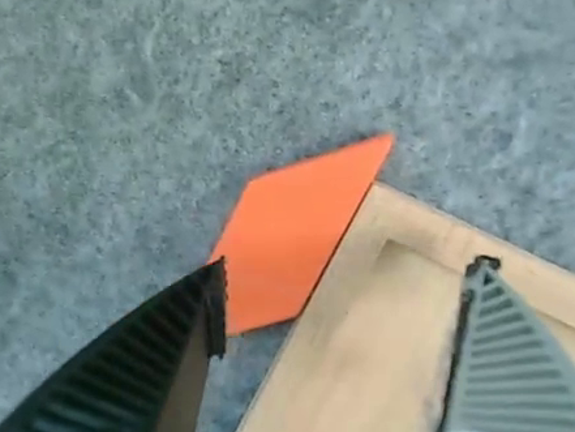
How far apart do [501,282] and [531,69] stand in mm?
50

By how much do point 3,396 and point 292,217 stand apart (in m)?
0.102

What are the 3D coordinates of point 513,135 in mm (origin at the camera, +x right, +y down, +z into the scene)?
(51, -18, 138)

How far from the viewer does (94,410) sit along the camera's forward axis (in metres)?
0.087

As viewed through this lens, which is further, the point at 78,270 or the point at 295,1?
the point at 78,270

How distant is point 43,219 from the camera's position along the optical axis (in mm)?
154

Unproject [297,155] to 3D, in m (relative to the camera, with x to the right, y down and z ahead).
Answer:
(0.003, -0.015, 0.144)

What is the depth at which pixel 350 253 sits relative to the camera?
0.144m

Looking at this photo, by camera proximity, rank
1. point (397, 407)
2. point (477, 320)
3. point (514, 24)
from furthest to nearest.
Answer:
point (397, 407) > point (514, 24) > point (477, 320)

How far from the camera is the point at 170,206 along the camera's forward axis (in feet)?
0.491

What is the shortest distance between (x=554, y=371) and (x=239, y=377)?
85 mm

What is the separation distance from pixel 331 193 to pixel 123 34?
0.064 meters

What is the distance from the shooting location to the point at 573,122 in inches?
5.35

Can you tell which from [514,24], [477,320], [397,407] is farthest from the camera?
[397,407]

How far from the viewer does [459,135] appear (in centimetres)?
13.9

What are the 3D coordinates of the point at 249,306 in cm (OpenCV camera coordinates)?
(-0.9, 2.2, 14.6)

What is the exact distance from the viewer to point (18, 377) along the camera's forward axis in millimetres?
165

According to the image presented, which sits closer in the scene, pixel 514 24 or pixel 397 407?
pixel 514 24

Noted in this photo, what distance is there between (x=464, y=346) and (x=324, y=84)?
0.068m

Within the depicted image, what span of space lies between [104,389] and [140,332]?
1.5cm

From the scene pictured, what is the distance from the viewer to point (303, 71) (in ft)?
0.456

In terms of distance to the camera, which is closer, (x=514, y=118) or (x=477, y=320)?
(x=477, y=320)

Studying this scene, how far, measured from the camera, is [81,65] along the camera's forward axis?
0.144 metres
